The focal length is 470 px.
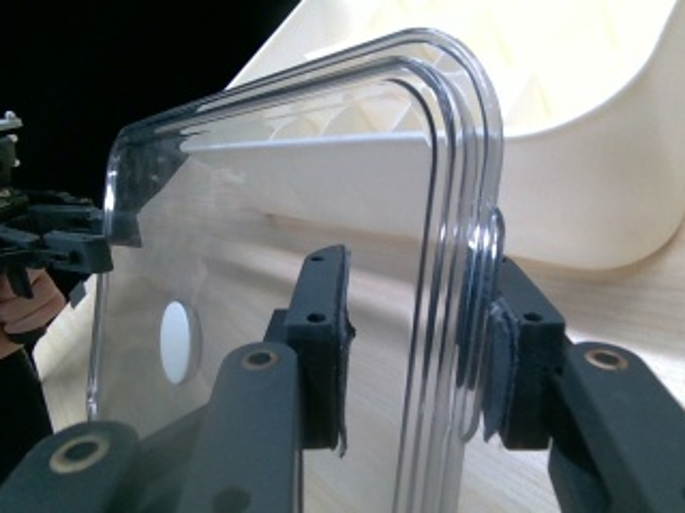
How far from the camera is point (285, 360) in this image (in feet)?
0.233

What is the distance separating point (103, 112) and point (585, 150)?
3.988 feet

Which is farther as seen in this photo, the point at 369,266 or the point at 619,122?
the point at 369,266

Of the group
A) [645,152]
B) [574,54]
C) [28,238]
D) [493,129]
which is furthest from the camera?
[28,238]

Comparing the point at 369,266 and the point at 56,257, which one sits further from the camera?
the point at 56,257

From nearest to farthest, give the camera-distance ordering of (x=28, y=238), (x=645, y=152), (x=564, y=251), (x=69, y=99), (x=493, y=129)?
(x=493, y=129) → (x=645, y=152) → (x=564, y=251) → (x=28, y=238) → (x=69, y=99)

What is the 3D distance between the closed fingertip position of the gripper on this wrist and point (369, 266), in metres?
0.128

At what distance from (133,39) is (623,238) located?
1.213 m

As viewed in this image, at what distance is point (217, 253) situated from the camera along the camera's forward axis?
0.982 ft

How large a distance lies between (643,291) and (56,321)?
1.816 ft

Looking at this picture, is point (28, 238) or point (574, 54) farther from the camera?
point (28, 238)

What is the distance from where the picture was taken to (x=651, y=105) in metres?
0.115

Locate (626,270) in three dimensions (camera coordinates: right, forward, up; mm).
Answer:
(100, 159, -5)

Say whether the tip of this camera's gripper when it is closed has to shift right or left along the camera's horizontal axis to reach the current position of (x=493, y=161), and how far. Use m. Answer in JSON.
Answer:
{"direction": "right", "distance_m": 0.019}

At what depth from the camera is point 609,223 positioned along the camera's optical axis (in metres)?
0.141

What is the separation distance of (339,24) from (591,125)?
30.2 cm

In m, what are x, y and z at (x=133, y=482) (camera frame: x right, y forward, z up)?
(-0.025, 0.057, -0.027)

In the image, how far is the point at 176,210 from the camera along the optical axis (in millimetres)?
299

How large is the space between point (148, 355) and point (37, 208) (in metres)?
0.138

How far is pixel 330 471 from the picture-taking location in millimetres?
185

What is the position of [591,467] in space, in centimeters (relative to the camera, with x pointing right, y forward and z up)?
(3.4, 6.1, -2.8)

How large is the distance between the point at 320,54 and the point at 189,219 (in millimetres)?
169

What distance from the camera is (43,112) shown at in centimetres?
107.6

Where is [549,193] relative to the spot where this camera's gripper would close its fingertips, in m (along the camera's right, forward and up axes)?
(0.048, 0.025, 0.025)

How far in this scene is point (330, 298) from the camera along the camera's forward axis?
84mm

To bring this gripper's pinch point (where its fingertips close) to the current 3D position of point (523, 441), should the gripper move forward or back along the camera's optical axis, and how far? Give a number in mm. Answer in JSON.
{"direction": "back", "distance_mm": 34}

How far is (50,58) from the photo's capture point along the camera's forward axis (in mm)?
1063
